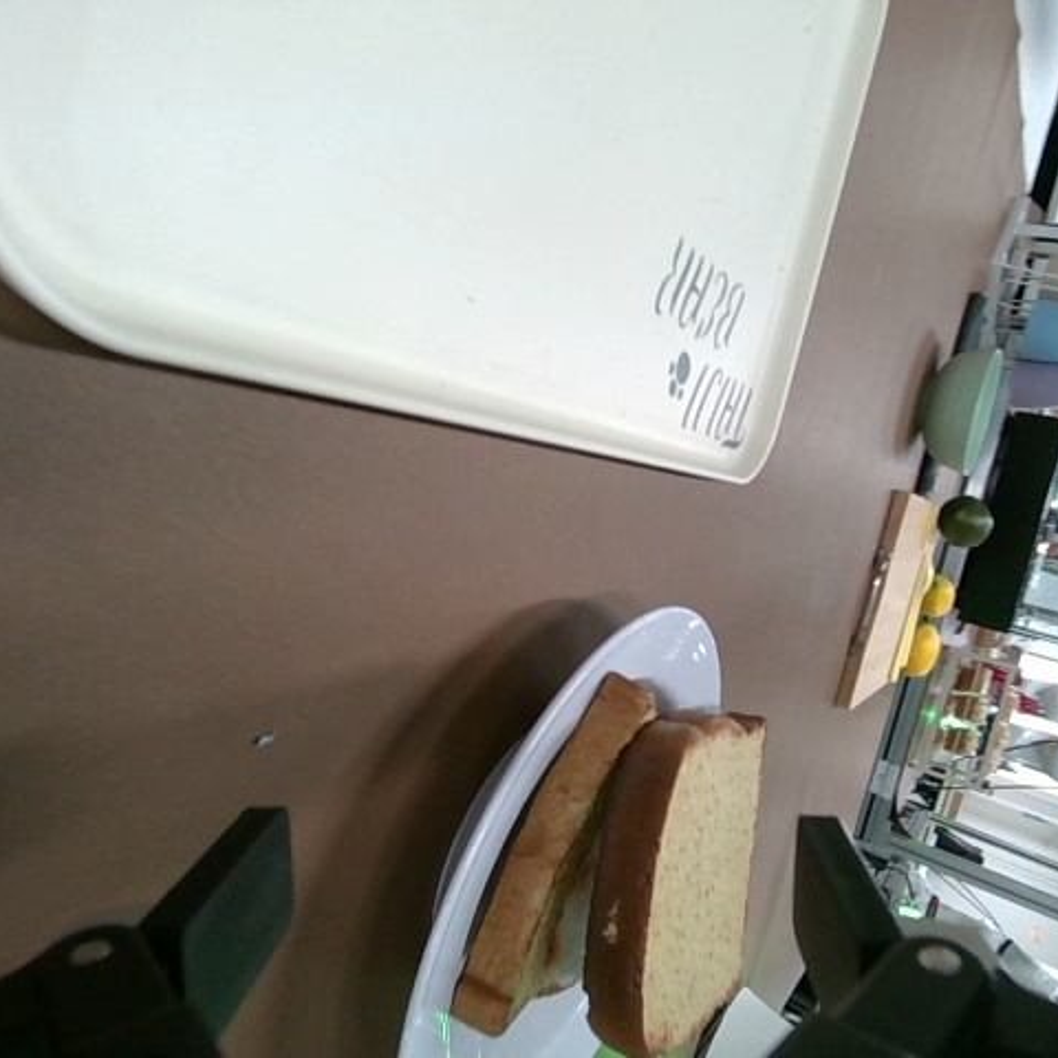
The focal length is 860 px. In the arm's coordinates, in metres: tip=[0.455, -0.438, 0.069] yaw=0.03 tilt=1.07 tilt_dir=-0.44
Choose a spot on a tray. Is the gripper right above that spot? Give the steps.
Tray: pixel (538, 221)
Going straight down, the gripper lands at: (266, 725)
Offset right in the picture ≈ 0.115 m
Offset up in the picture ≈ 0.098 m
Picture right, in the arm's axes = (cos(yaw), sin(yaw)) = (cos(0.03), sin(0.03)) = (1.000, 0.030)
Picture up, in the arm's axes = (-sin(yaw), cos(yaw)) = (-0.030, 1.000)
Move = offset right * picture right + offset up * picture up = 0.115 * (1.000, 0.030) + 0.098 * (-0.030, 1.000) = (0.112, 0.101) m
New position = tip + move = (0.455, -0.438) + (0.112, 0.101) = (0.567, -0.337) m
Distance to move = sqrt(0.112^2 + 0.101^2) = 0.151 m
Lined up (within 0.02 m)? 0.151 >= 0.02, so no
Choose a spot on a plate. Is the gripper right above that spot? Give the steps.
Plate: pixel (666, 651)
Going straight down, the gripper lands at: (266, 725)
Offset right in the picture ≈ 0.148 m
Offset up in the picture ≈ -0.060 m (as if seen from straight overhead; perspective puts the point's pixel above the landing spot)
Picture right, in the arm's axes = (cos(yaw), sin(yaw)) = (cos(0.03), sin(0.03)) = (1.000, 0.030)
Picture up, in the arm's axes = (-sin(yaw), cos(yaw)) = (-0.030, 1.000)
Move = offset right * picture right + offset up * picture up = 0.148 * (1.000, 0.030) + (-0.060) * (-0.030, 1.000) = (0.150, -0.056) m
New position = tip + move = (0.455, -0.438) + (0.150, -0.056) = (0.605, -0.494) m
Distance to move = sqrt(0.150^2 + (-0.056)^2) = 0.160 m
Lined up (within 0.02 m)? 0.160 >= 0.02, so no
